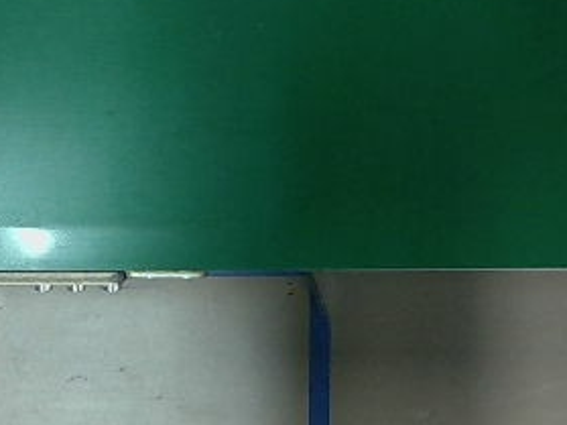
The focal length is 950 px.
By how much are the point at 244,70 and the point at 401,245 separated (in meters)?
0.097

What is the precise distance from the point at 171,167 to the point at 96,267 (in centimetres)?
5.2

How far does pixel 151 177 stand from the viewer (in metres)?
0.392

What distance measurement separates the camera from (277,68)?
38.9 cm

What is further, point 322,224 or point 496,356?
point 496,356

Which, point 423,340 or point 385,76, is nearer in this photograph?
point 385,76

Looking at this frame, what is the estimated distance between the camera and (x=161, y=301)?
466 mm

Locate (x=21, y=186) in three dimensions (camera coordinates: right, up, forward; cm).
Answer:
(-10.9, 1.1, 39.0)

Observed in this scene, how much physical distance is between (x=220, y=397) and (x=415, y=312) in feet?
0.345

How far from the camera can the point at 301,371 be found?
0.472 metres

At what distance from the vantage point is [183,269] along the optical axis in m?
0.397

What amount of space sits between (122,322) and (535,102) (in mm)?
220

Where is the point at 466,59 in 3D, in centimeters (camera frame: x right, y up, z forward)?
(7.5, 6.2, 39.2)

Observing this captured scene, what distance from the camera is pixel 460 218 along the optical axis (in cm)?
39.9

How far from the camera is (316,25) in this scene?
388mm

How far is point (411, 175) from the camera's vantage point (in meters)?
0.396

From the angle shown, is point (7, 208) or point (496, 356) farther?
point (496, 356)

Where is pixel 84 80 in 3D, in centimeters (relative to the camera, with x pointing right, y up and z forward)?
(-8.2, 5.4, 38.7)

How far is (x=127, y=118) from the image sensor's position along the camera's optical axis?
1.277ft

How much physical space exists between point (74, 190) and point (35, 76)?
0.049 meters

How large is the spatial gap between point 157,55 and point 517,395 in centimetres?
24.5
